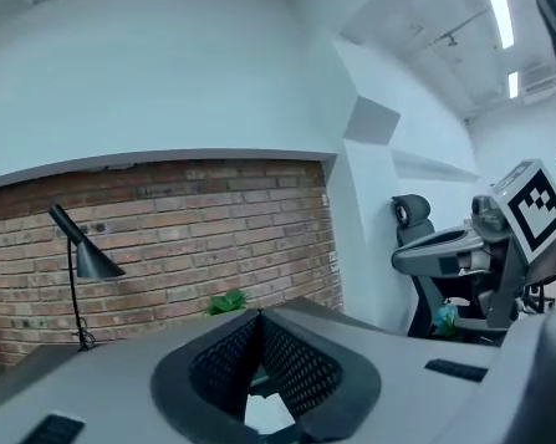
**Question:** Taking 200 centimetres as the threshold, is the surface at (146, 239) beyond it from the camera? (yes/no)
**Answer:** no

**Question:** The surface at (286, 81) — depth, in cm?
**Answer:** roughly 83.5 centimetres

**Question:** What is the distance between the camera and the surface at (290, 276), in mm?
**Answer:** roughly 886 millimetres

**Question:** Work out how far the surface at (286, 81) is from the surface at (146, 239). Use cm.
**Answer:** roughly 99.8 centimetres

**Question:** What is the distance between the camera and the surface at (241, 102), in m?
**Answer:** roughly 0.706 metres

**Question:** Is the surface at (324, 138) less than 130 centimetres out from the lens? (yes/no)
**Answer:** yes

